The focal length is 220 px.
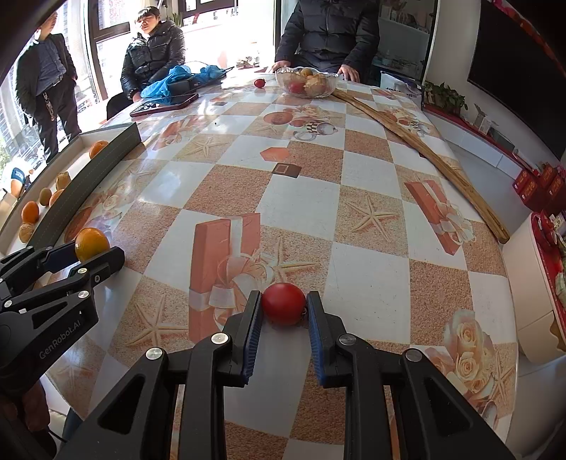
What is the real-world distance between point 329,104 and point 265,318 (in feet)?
1.195

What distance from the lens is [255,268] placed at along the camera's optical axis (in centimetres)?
14.1

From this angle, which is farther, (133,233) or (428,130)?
(428,130)

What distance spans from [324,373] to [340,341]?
0.047ft

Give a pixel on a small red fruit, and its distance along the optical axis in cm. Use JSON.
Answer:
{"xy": [260, 83], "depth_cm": 37.7}

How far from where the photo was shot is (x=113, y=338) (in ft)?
0.339

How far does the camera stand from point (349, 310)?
0.411 feet

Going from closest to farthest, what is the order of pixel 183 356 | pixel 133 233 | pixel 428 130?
pixel 183 356 → pixel 133 233 → pixel 428 130

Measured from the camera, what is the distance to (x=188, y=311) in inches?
4.79

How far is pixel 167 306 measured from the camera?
12.2 centimetres

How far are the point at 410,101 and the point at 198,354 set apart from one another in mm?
629

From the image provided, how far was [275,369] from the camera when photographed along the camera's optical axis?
0.104 m

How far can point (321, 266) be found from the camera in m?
0.143

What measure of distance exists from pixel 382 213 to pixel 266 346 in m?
0.139

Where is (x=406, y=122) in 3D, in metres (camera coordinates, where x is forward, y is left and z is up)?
(0.303, -0.216, 0.212)

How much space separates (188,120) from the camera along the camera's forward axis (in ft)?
0.922

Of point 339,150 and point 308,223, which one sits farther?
point 339,150

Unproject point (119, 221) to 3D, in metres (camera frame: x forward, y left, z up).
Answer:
(0.162, 0.156, 0.019)

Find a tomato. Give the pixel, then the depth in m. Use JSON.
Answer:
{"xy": [283, 303], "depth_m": 0.109}
